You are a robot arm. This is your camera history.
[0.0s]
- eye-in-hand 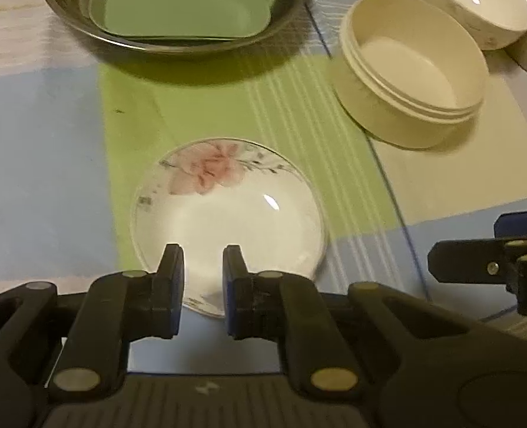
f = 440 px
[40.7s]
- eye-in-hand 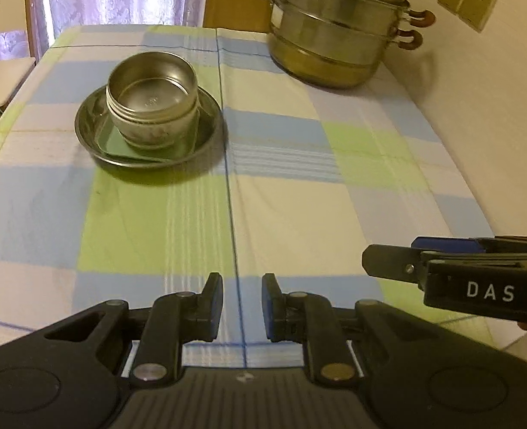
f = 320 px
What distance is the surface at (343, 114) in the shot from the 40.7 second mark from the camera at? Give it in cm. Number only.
58.1
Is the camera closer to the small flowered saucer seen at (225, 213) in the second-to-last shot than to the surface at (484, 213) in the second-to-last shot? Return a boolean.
True
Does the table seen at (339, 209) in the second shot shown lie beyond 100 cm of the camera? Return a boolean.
False
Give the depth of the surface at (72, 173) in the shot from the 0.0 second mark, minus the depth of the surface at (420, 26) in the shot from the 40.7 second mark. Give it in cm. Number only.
-24.1
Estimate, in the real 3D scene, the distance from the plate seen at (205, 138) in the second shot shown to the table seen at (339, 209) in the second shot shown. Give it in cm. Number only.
21.0
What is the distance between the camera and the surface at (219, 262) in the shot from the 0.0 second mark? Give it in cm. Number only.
24.5
